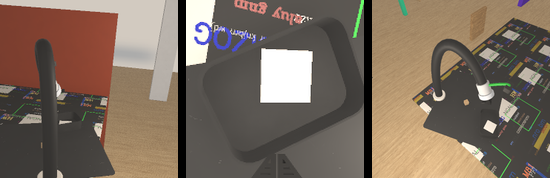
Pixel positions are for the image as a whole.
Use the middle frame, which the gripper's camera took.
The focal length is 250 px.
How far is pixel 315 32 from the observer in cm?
32.0

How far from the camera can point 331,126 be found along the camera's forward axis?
0.282 meters

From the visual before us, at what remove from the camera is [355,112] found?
29.0 cm

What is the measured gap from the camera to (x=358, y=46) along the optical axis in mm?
337

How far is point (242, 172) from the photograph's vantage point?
31.0 centimetres

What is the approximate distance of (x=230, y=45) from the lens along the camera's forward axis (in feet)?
0.988

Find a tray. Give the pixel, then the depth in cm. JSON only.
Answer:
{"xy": [283, 119], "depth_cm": 31.6}

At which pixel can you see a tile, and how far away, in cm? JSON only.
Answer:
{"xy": [285, 75], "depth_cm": 31.1}

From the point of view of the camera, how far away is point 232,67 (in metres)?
0.299
